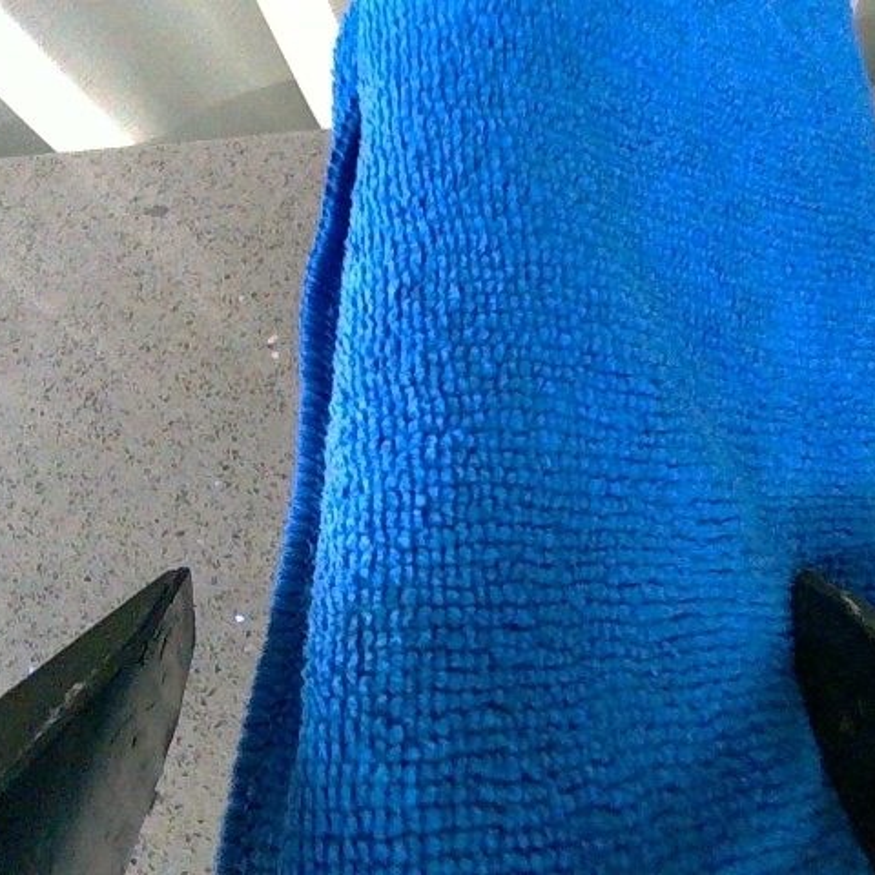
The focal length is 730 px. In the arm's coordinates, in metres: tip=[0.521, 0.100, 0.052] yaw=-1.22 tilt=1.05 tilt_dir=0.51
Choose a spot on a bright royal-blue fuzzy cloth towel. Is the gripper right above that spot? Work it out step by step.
Bright royal-blue fuzzy cloth towel: pixel (607, 381)
Where the gripper would land: (479, 602)
Offset right in the image ≈ 0.020 m
Offset up in the image ≈ 0.018 m
Image right, in the arm's axes = (cos(yaw), sin(yaw)) = (cos(-1.22), sin(-1.22)) = (0.344, -0.939)
Image up, in the arm's axes = (-sin(yaw), cos(yaw)) = (0.939, 0.344)
Move = offset right * image right + offset up * image up = 0.020 * (0.344, -0.939) + 0.018 * (0.939, 0.344) = (0.024, -0.013) m
New position = tip + move = (0.521, 0.100) + (0.024, -0.013) = (0.545, 0.087) m
Distance to move = sqrt(0.024^2 + (-0.013)^2) = 0.027 m
Lined up (within 0.02 m)? 0.027 >= 0.02, so no
